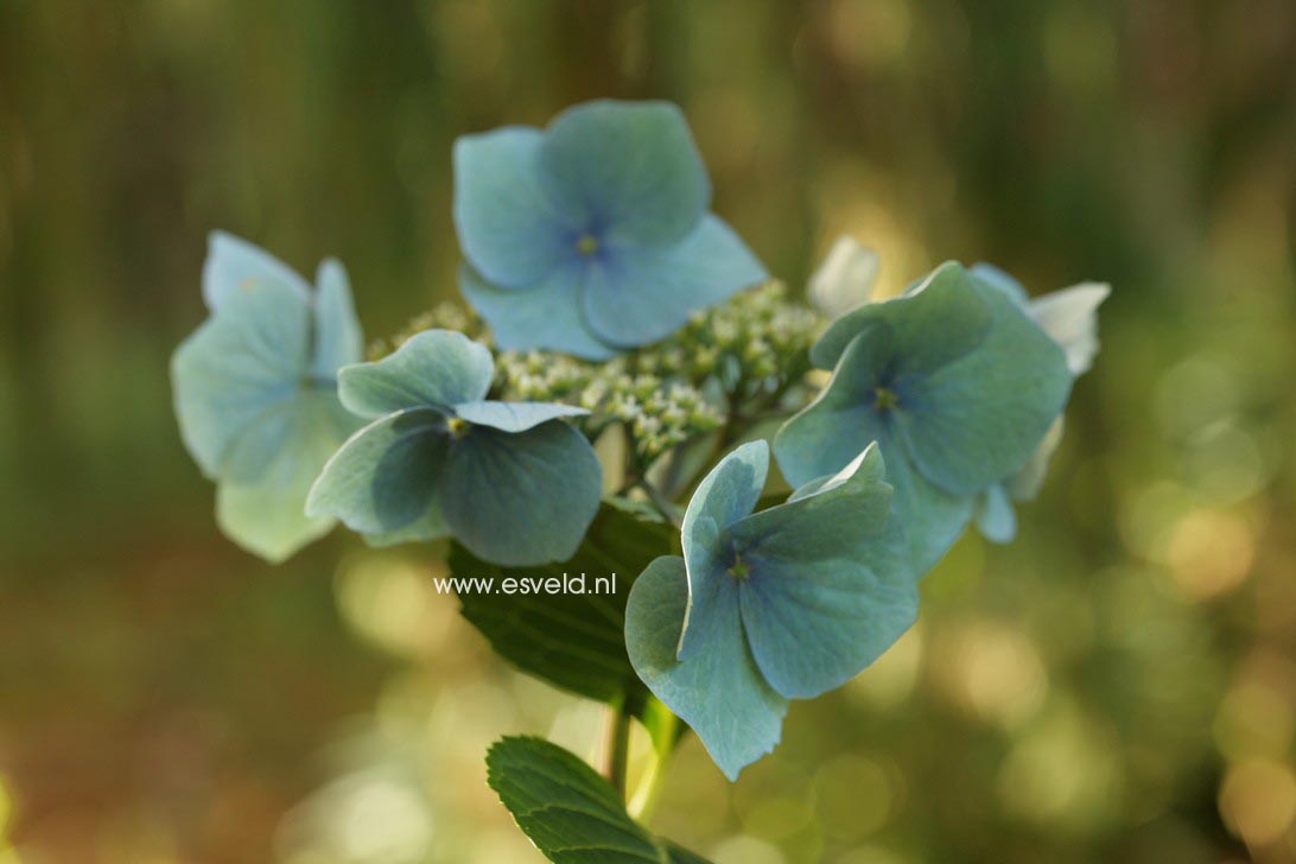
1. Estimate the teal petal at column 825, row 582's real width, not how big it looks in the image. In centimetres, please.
2.2
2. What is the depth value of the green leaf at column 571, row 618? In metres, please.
0.196
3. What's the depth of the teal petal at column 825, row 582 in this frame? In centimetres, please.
17.8
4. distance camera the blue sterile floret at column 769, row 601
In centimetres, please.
17.9
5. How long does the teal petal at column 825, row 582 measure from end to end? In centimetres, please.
3.1
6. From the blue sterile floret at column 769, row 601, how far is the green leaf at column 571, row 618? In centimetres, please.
3.1
